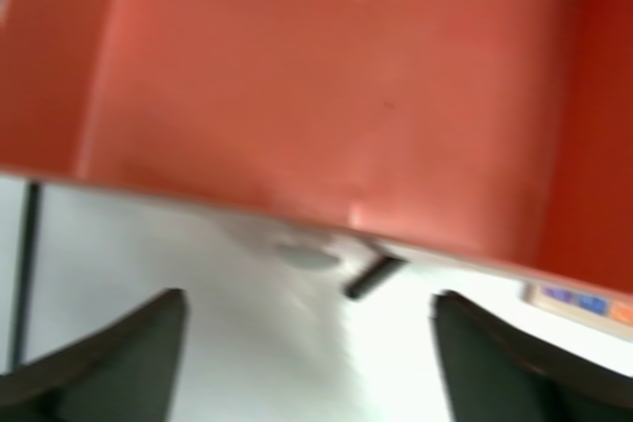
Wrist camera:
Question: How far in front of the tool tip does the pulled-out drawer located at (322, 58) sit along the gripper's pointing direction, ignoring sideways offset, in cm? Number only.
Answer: 9.2

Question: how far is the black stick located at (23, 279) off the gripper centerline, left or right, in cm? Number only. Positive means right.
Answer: -14.0

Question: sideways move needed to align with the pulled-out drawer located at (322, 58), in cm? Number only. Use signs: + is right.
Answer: +0.5

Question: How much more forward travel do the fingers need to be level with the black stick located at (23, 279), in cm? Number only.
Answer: 6.0

